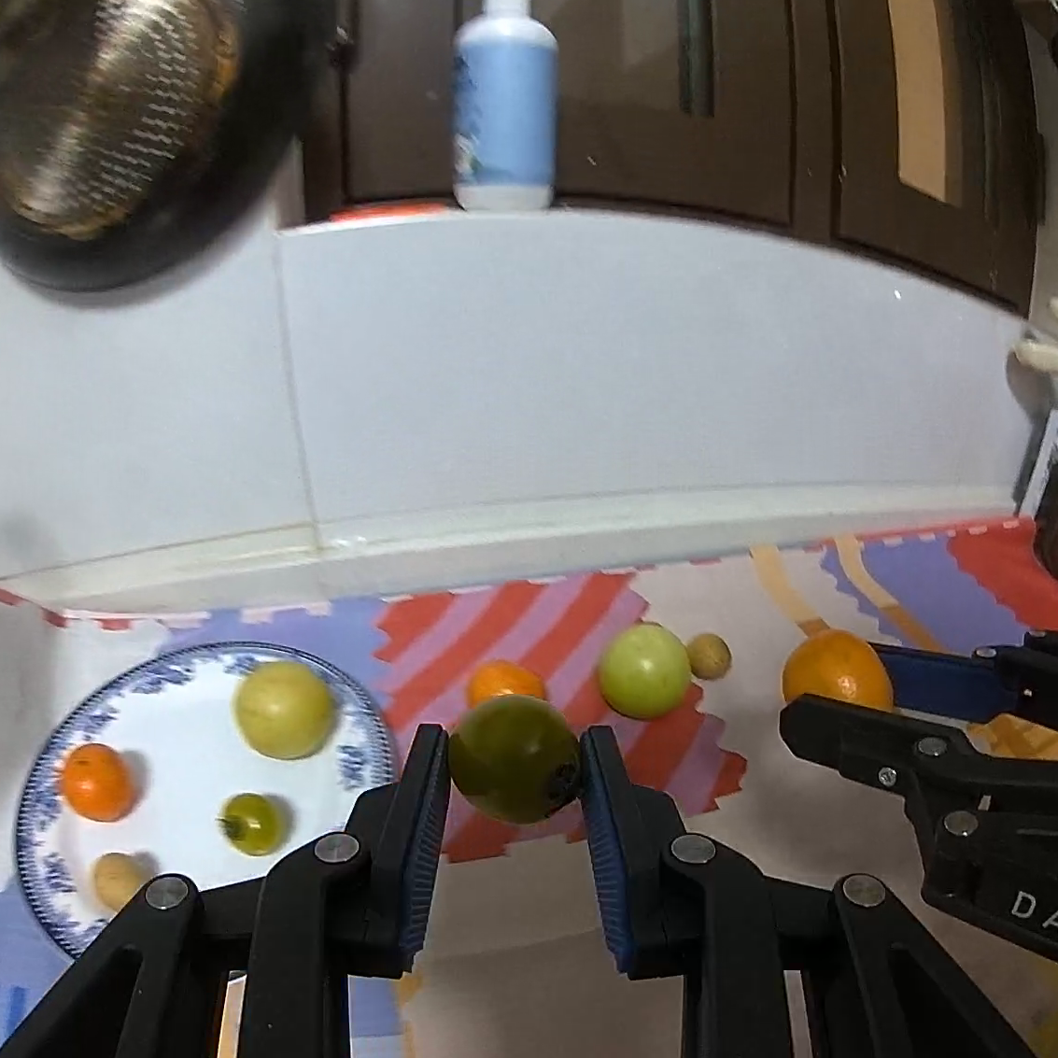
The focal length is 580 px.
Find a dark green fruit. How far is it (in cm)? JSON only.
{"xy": [516, 756], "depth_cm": 10.8}
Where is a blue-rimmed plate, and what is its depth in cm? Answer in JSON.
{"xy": [45, 803], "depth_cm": 21.9}
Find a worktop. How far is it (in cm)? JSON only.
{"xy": [521, 971], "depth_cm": 18.9}
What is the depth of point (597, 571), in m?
0.395
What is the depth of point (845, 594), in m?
0.393
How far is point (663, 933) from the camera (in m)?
0.066
